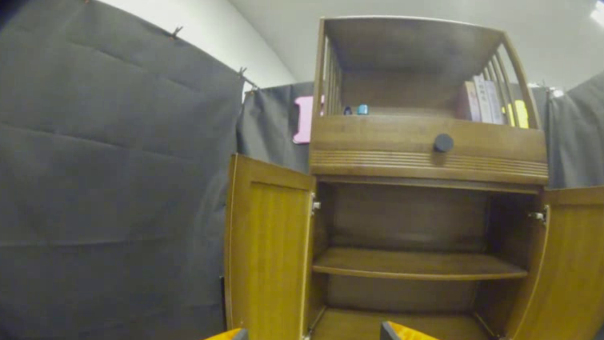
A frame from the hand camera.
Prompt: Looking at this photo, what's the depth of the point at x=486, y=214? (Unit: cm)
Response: 76.7

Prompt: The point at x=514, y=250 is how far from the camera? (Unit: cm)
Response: 52.8

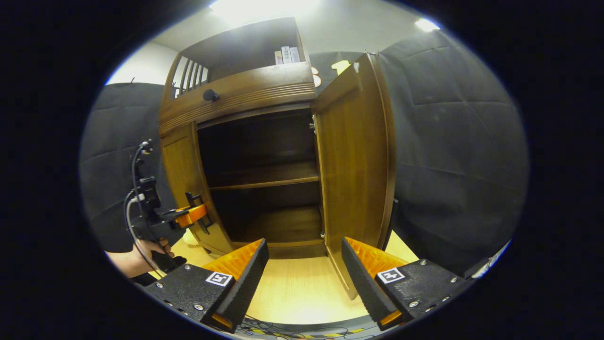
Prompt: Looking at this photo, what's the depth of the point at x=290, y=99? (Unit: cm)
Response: 34.8

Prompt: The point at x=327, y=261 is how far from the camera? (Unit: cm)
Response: 48.5

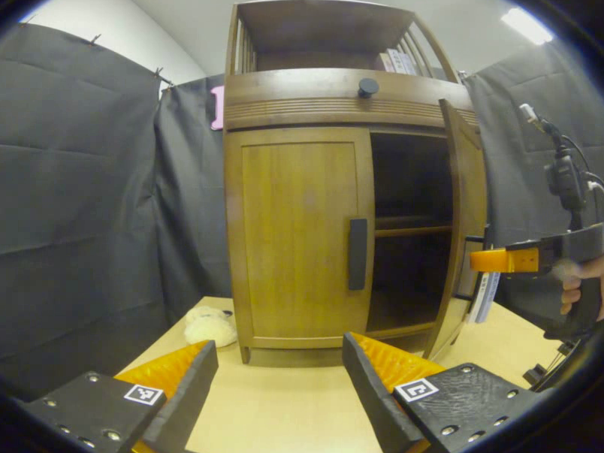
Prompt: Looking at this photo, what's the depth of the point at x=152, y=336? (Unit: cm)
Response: 100.7

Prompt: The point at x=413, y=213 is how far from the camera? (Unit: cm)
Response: 86.4

